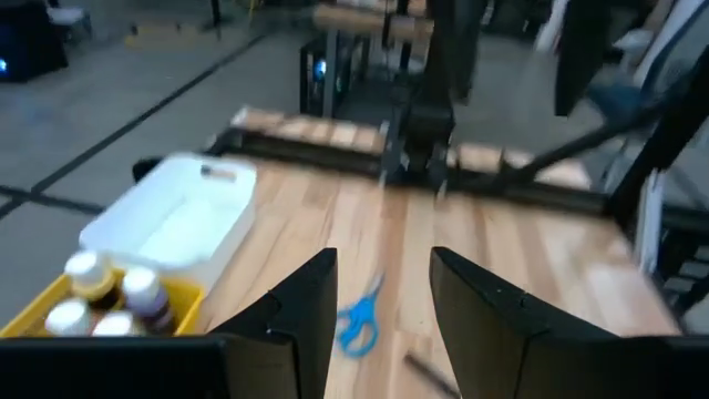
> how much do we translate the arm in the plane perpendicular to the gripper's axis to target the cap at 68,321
left 24.7 centimeters, then down 13.6 centimeters
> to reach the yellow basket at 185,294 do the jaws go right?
nope
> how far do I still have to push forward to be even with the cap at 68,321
approx. 14.3 centimeters
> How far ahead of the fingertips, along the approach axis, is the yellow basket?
approx. 22.9 centimeters
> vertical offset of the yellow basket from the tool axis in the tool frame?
down 16.7 centimeters
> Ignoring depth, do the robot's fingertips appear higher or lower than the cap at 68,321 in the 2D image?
higher
